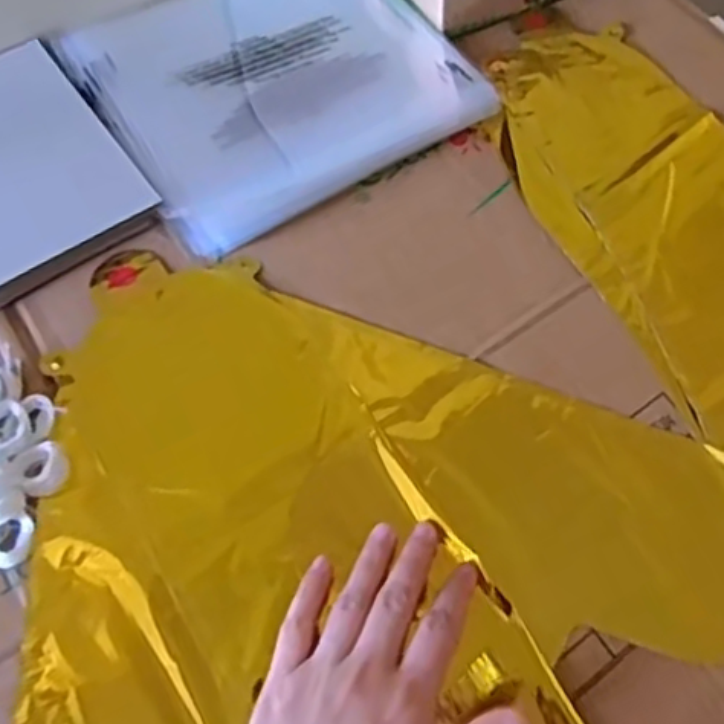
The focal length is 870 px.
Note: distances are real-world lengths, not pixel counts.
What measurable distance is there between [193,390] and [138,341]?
46 millimetres

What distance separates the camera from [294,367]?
476mm

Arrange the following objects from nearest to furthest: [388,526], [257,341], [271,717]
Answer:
1. [271,717]
2. [388,526]
3. [257,341]

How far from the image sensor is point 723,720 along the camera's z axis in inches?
15.74

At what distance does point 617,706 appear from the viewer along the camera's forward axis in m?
0.405

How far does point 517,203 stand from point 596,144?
0.074m

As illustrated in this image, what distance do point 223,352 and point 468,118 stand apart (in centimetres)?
21.6

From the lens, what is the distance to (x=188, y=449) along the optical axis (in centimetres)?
45.8

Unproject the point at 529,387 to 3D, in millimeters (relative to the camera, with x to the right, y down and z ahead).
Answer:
(92, 13, 466)

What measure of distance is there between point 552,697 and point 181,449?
0.214 meters

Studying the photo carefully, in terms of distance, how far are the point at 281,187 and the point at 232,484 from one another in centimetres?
18.4

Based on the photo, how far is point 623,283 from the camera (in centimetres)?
48.6

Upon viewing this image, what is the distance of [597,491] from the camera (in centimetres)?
44.1

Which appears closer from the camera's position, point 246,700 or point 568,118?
point 246,700

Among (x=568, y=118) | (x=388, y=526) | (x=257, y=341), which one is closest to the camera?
(x=388, y=526)

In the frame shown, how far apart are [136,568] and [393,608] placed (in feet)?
0.412

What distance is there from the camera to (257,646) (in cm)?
42.0

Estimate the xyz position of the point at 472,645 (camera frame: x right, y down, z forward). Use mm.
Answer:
(53, 128, 408)

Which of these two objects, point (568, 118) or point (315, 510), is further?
point (568, 118)

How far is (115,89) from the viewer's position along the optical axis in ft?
1.849

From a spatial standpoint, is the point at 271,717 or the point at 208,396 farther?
the point at 208,396

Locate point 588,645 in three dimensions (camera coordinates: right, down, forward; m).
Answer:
(0.109, 0.132, 0.412)

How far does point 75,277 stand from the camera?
517mm
